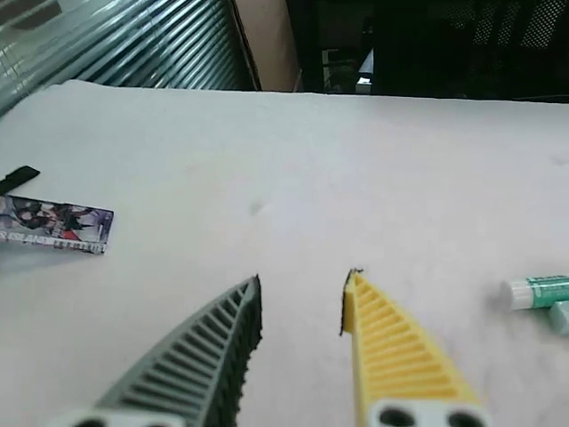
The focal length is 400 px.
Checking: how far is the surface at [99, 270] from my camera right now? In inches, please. ~12.8 inches
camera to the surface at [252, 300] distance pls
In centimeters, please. ~11.8 centimeters
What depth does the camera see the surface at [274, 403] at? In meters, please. ~0.238 meters
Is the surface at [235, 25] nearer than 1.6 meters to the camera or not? Yep
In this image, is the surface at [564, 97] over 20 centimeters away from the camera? Yep
